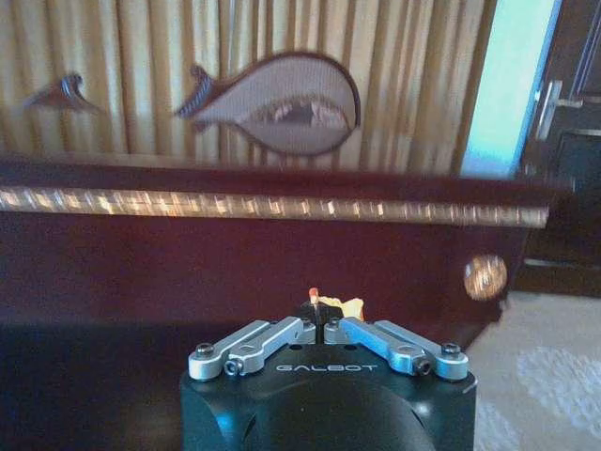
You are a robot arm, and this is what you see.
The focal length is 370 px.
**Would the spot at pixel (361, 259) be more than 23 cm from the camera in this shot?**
yes

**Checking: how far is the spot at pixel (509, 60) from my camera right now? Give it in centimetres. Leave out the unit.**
179.7

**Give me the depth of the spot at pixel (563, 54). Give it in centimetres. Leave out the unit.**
150.7

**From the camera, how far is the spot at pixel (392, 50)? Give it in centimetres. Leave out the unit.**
232.1

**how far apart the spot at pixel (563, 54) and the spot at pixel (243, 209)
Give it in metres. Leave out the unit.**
1.804

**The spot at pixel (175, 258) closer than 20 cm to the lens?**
no

